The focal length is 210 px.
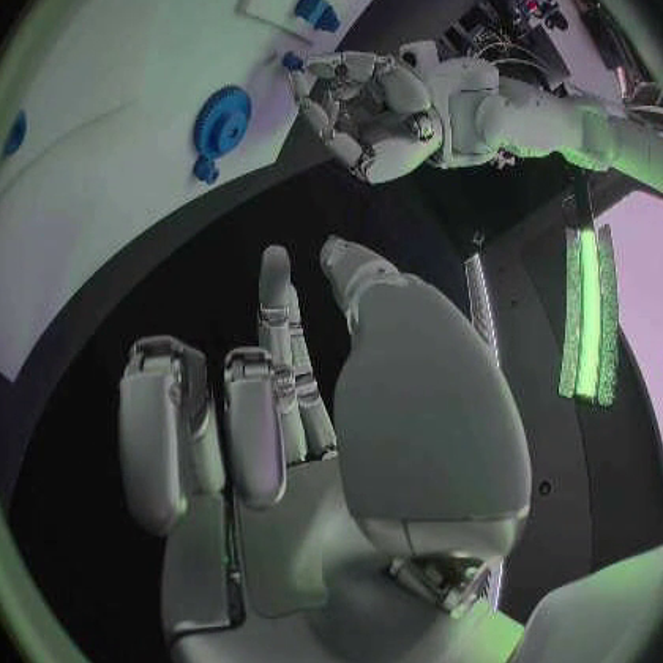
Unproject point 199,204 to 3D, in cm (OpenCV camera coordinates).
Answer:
(-17.0, -13.0, 22.5)

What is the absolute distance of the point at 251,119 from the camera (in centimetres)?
17.9

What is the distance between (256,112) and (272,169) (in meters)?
0.15

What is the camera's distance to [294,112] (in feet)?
0.76

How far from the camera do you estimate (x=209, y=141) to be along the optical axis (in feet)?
0.46

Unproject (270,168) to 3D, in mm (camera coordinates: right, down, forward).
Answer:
(-106, -224, 317)

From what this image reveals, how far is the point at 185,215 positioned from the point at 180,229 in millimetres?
17

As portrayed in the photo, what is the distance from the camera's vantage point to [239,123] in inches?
5.82

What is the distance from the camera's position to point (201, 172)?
16.1 cm

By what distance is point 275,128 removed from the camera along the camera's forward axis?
9.05 inches

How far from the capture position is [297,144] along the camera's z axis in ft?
1.07

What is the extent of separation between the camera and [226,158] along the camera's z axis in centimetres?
19.4

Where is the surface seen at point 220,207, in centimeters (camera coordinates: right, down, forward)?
(-16.5, -14.6, 27.1)

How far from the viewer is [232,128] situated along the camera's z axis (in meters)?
0.14
